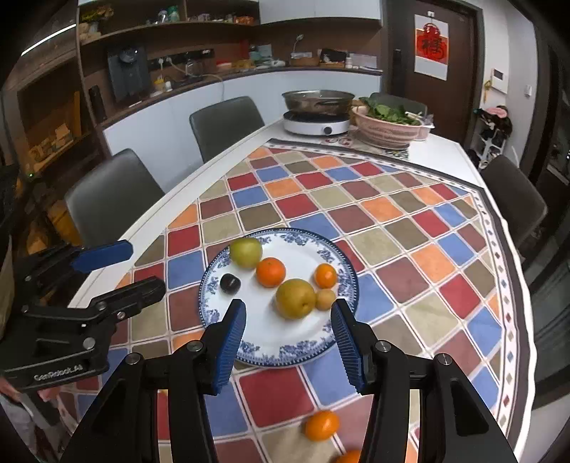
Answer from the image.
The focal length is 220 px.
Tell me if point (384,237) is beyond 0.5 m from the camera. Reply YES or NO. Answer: NO.
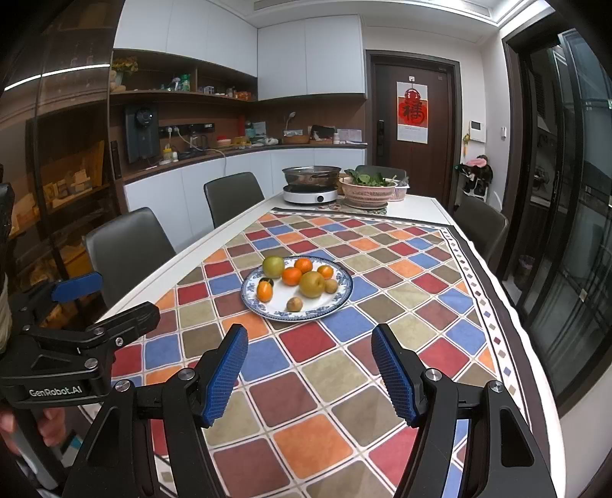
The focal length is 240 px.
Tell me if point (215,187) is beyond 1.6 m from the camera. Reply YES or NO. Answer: NO.
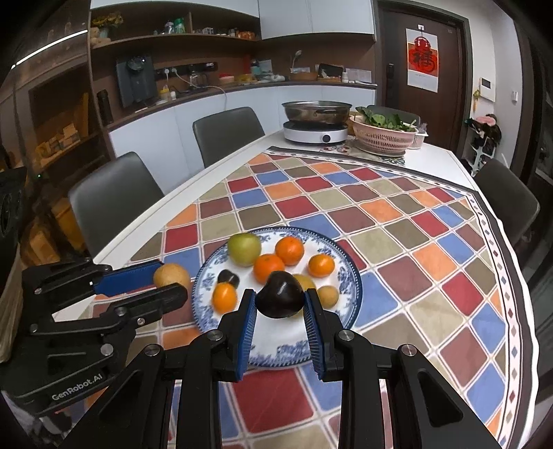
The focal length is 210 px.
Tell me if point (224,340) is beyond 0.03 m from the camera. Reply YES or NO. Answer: YES.
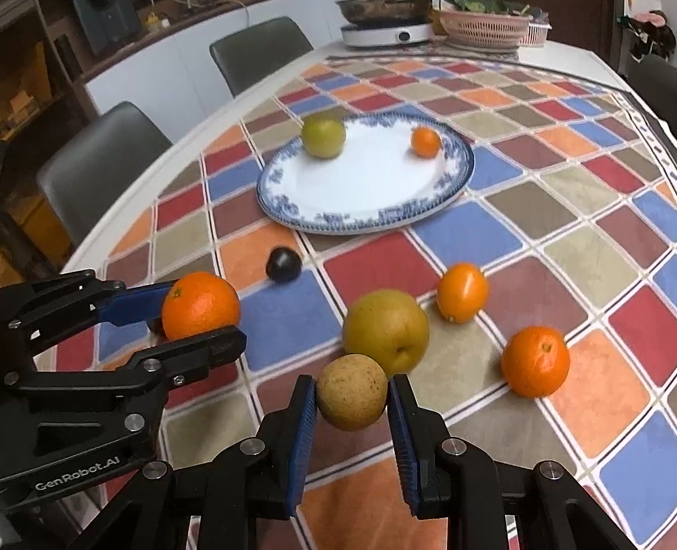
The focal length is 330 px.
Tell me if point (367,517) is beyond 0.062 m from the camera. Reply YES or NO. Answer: YES.
